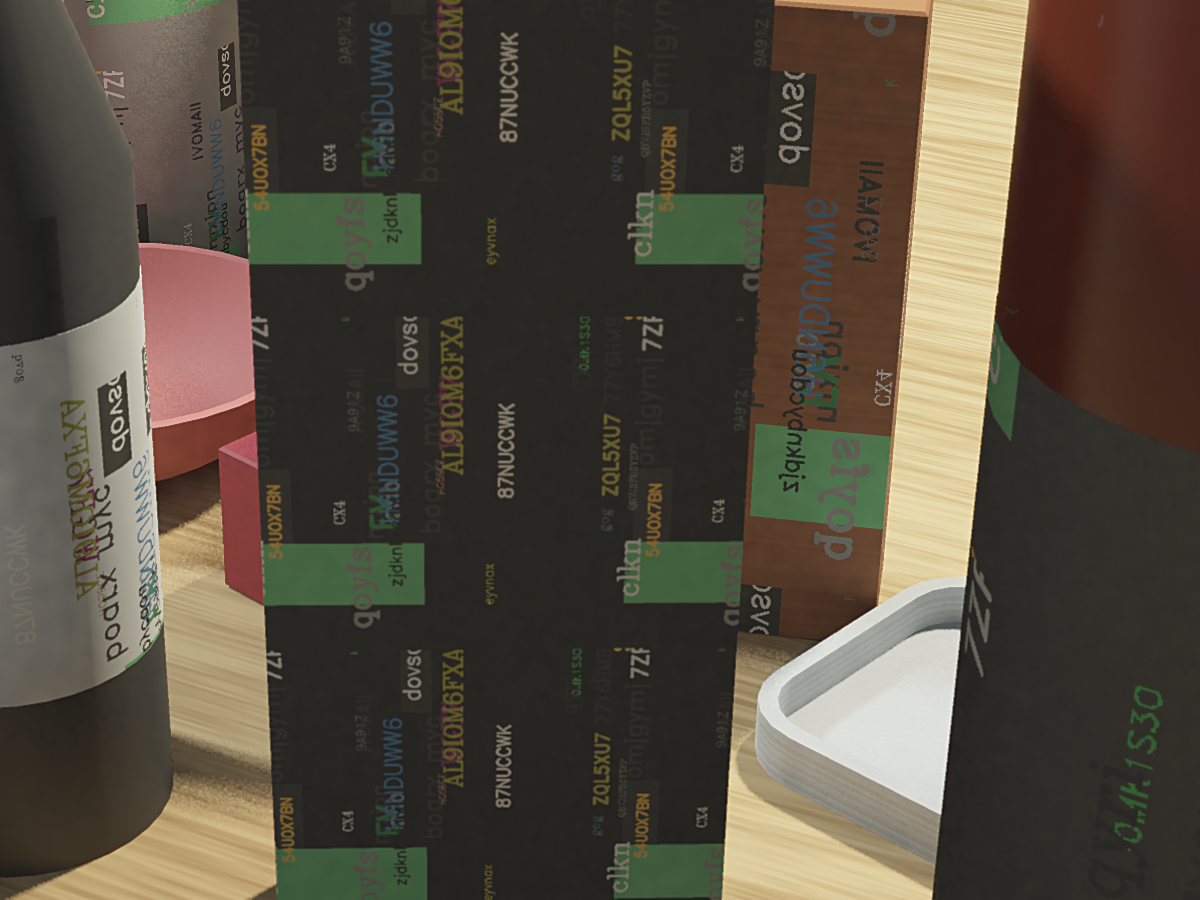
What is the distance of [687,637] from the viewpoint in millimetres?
399

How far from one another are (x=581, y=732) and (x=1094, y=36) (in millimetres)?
139

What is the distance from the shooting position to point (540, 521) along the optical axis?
38.8 cm

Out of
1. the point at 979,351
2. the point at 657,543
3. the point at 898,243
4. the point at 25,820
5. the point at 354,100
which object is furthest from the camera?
the point at 979,351

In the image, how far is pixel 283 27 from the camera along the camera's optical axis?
349mm

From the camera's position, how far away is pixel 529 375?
37.6 cm

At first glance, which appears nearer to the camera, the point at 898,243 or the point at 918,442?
the point at 898,243

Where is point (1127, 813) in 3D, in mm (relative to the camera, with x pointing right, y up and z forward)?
(76, -52, 372)

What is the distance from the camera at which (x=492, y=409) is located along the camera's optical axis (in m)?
0.378

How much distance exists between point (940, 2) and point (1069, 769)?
65.5 centimetres

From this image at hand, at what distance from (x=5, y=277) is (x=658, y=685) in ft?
0.450

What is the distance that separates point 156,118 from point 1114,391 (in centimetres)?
40.2

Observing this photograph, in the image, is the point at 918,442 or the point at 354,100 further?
the point at 918,442

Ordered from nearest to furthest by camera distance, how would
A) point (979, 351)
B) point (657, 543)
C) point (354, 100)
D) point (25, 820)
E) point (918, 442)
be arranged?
point (354, 100)
point (657, 543)
point (25, 820)
point (918, 442)
point (979, 351)

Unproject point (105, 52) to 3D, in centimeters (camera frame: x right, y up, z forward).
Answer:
(-13.0, 10.5, 68.0)

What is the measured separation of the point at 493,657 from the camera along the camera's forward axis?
39.9 cm

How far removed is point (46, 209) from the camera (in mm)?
445

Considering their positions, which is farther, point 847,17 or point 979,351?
point 979,351

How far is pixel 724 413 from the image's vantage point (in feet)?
1.249

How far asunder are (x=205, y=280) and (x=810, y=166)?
219 millimetres

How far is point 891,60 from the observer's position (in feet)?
1.705

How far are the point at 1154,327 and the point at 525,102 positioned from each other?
0.297 ft

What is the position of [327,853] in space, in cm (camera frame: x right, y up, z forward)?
(-4.4, -6.5, 41.5)
